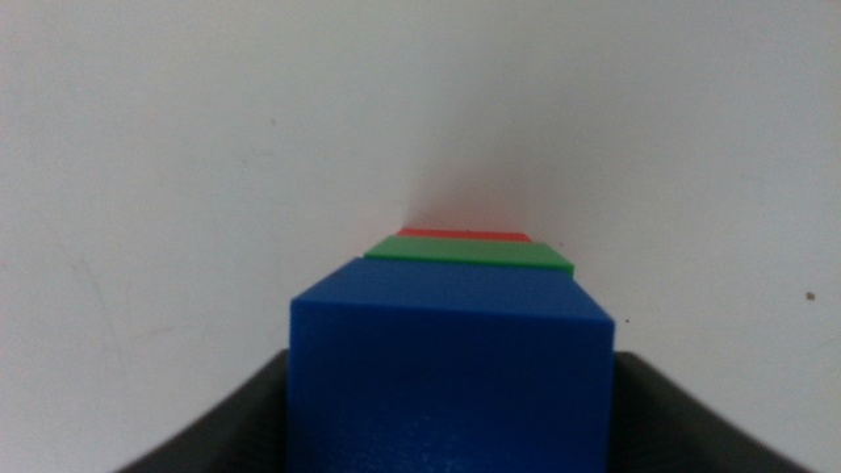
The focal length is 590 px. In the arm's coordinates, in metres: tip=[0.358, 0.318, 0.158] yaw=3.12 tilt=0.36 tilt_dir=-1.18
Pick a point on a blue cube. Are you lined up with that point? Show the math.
Blue cube: at (454, 382)
Going straight down, the gripper lands at: (453, 393)
Gap right in the picture ≈ 0.003 m
Gap up in the picture ≈ 0.009 m
Picture right, in the arm's axes = (cos(yaw), sin(yaw)) = (cos(3.12), sin(3.12)) = (-1.000, 0.022)
Picture up, in the arm's axes = (-sin(yaw), cos(yaw)) = (-0.022, -1.000)
Move = gap right × picture right + gap up × picture up = 0.003 × (-1.000, 0.022) + 0.009 × (-0.022, -1.000) = (-0.003, -0.009) m
Goal = tip + move = (0.358, 0.318) + (-0.003, -0.009) = (0.355, 0.309) m
Distance to move = √((-0.003)² + (-0.009)²) = 0.009 m
Lined up (within 0.02 m)? 0.009 < 0.02, so yes
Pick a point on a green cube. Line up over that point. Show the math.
Green cube: at (469, 254)
Going straight down, the gripper lands at: (453, 393)
Gap right in the picture ≈ -0.001 m
Gap up in the picture ≈ 0.025 m
Picture right, in the arm's axes = (cos(yaw), sin(yaw)) = (cos(3.12), sin(3.12)) = (-1.000, 0.022)
Picture up, in the arm's axes = (-sin(yaw), cos(yaw)) = (-0.022, -1.000)
Move = gap right × picture right + gap up × picture up = -0.001 × (-1.000, 0.022) + 0.025 × (-0.022, -1.000) = (0.000, -0.025) m
Goal = tip + move = (0.358, 0.318) + (0.000, -0.025) = (0.358, 0.293) m
Distance to move = √(0.000² + (-0.025)²) = 0.025 m
Already lined up (within 0.02 m)? 0.025 ≥ 0.02, so no
